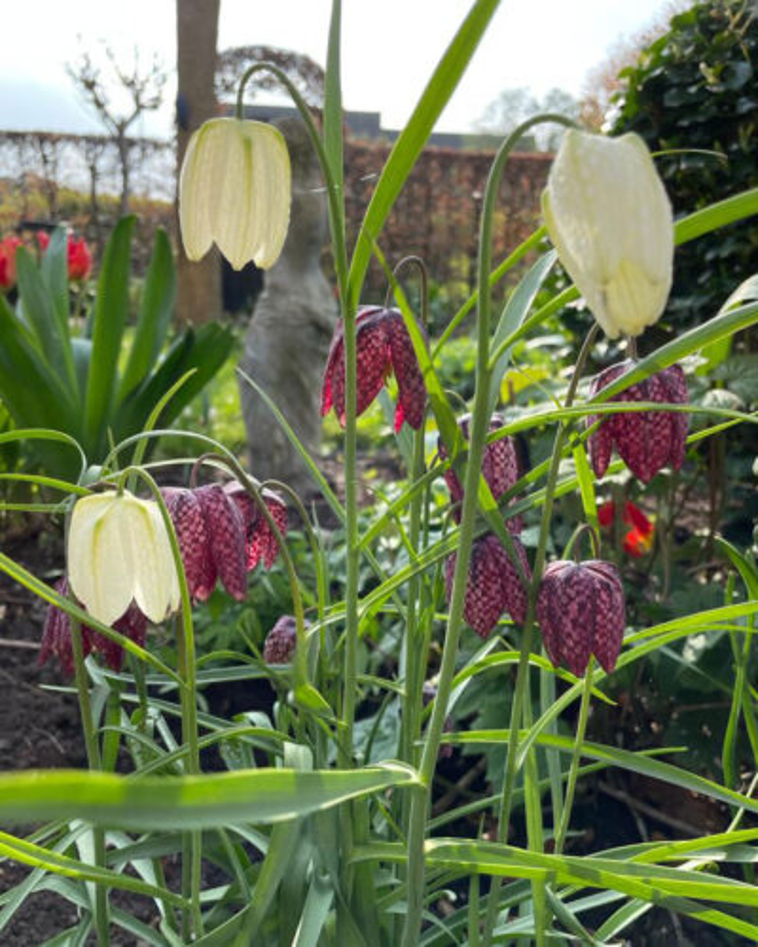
The range from the camera to the cream bell-shaped flower at <613, 228> is 36.4 cm.
The distance of the cream bell-shaped flower at <613, 228> from the green stem at <575, 760> is about 15.6 cm.
Seen from the camera, the green stem at <575, 760> lies at a depth of 45.0 cm.
Based on the photo, the length of the cream bell-shaped flower at <613, 228> is estimated at 4.5 cm.
